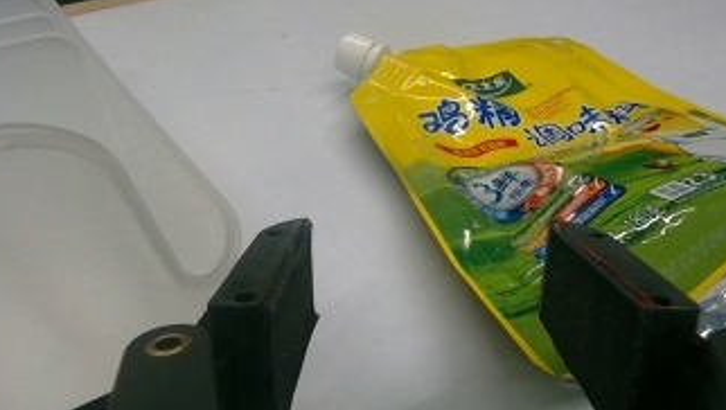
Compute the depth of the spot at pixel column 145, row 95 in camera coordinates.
~26.0 cm

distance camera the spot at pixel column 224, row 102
~25.2 cm

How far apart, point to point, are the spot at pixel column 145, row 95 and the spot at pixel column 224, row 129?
~6.0 cm

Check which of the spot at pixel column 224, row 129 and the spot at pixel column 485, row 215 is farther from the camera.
the spot at pixel column 224, row 129

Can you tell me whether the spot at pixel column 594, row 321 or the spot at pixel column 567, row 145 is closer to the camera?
the spot at pixel column 594, row 321

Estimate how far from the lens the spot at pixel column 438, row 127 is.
~21.0 cm

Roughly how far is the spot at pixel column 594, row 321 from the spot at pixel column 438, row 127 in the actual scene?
~14.0 cm

